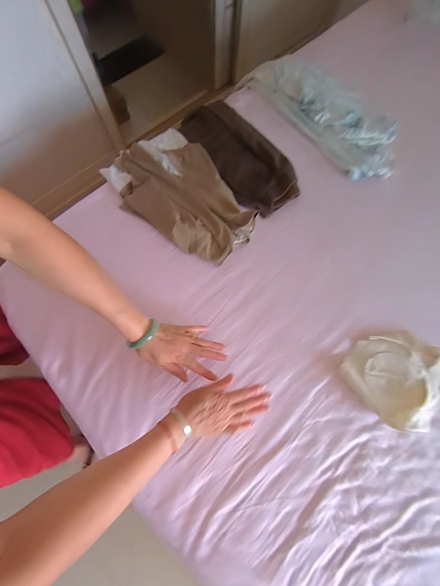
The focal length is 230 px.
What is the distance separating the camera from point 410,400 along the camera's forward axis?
1.544 ft

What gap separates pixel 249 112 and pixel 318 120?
0.660ft

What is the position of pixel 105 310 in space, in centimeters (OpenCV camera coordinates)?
(-17.6, 2.7, 35.7)

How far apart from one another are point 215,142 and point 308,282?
0.446 meters

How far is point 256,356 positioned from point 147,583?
0.922m

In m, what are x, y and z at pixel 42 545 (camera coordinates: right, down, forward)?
(-0.167, 0.237, 0.218)

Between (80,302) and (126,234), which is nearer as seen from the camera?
(80,302)

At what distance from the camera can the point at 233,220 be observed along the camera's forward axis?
55.7 cm

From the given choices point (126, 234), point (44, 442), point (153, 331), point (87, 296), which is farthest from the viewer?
point (44, 442)

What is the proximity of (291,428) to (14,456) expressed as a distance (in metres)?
0.646

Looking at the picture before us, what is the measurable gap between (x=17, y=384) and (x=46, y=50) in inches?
35.93

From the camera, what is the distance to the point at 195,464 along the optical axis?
45.0 cm

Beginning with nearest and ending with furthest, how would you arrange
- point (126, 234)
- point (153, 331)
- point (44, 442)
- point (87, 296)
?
point (87, 296) → point (153, 331) → point (126, 234) → point (44, 442)

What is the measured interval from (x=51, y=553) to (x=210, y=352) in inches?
11.92

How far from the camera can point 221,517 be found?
43.0cm

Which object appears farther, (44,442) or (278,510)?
(44,442)

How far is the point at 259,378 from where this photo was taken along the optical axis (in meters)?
0.497

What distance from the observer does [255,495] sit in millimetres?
438

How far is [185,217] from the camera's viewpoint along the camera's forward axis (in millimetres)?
562

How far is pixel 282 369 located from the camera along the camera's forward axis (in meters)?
0.508

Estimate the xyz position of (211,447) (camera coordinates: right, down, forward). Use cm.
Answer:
(-1.8, 30.6, 45.9)

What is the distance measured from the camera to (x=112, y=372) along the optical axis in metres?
0.495

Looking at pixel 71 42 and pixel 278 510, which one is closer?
pixel 278 510
